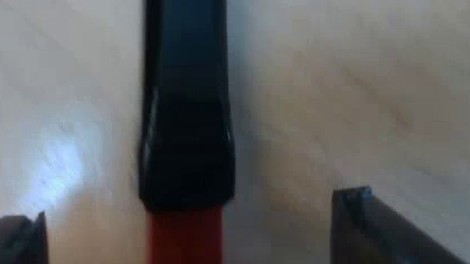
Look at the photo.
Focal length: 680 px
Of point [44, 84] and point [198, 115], point [198, 115] is higher.
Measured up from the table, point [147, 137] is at 3.0 centimeters.
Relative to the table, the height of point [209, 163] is 3.0 centimeters.
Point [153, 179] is 3.0 centimeters above the table.
